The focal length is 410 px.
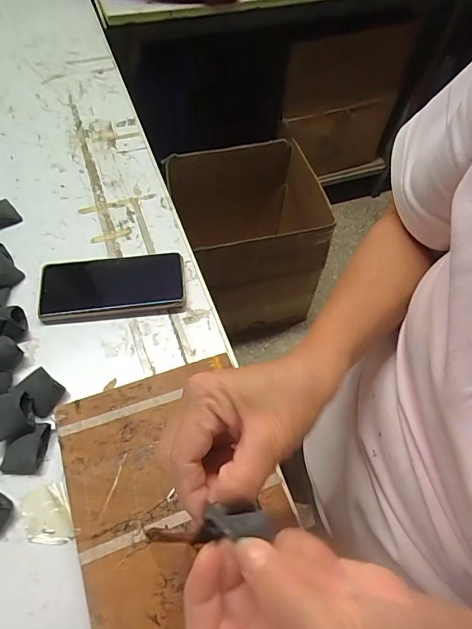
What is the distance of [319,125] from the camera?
1.276 m

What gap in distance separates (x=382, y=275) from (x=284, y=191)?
1035 mm

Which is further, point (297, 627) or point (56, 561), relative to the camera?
point (56, 561)

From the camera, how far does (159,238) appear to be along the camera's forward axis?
53.0 centimetres

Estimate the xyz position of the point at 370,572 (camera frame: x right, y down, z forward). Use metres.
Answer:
(0.067, 0.127, 0.202)

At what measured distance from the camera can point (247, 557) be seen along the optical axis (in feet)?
0.616

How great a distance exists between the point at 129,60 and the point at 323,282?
86.5 centimetres

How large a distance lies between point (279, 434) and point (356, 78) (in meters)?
1.316

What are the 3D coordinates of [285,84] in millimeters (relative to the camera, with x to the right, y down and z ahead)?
(148, -679, 1217)

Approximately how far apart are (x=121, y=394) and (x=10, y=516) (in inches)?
5.38

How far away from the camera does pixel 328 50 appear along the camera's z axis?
1112 millimetres

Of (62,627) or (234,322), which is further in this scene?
(234,322)

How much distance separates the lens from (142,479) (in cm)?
36.9

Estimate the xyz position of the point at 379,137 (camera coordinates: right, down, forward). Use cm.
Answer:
(50.3, -61.7, 143.4)

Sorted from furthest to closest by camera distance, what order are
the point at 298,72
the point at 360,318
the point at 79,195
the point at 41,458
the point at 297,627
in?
the point at 298,72, the point at 79,195, the point at 41,458, the point at 360,318, the point at 297,627

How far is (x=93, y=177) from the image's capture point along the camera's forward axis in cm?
59.0

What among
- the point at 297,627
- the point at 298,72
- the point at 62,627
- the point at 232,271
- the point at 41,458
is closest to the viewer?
the point at 297,627

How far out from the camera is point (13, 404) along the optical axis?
1.262 feet

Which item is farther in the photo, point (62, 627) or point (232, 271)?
point (232, 271)

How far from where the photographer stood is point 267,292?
3.767ft

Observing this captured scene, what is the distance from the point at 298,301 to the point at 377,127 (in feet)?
2.199

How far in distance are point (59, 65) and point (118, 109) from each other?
0.160 metres

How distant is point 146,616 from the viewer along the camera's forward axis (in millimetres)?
318
